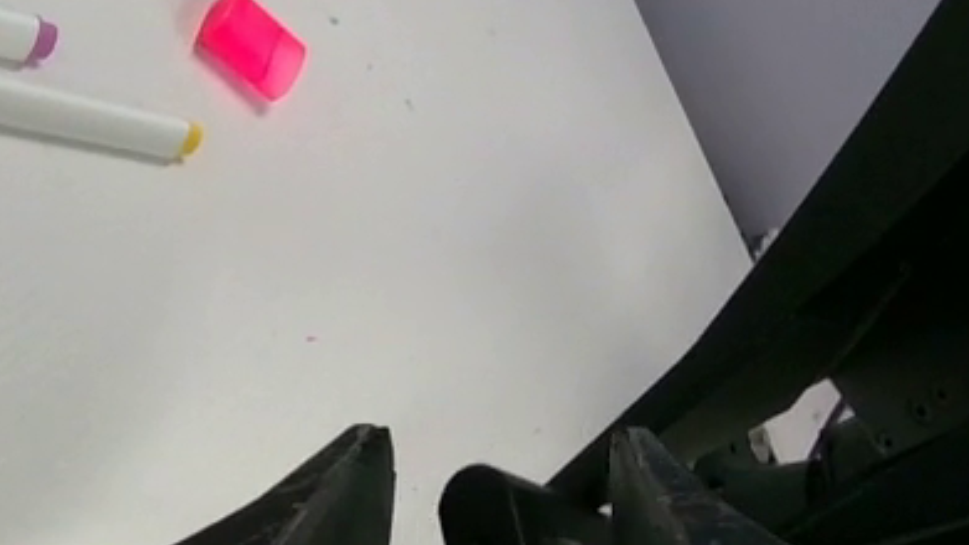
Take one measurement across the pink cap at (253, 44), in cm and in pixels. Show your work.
Actual span ≈ 2.3 cm
Edges: (228, 73), (274, 21)
Apparent span = sqrt((274 - 228)^2 + (73 - 21)^2) = 69 px
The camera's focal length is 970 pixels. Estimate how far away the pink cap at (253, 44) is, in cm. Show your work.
Depth = focal length * actual span / apparent span = 970 * 2.3 / 69 = 32.3 cm
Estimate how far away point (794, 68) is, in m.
0.684
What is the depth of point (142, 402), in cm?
26.1
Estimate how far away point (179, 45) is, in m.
0.303
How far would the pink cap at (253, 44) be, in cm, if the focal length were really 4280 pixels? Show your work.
Depth = focal length * actual span / apparent span = 4280 * 2.3 / 69 = 142.7 cm
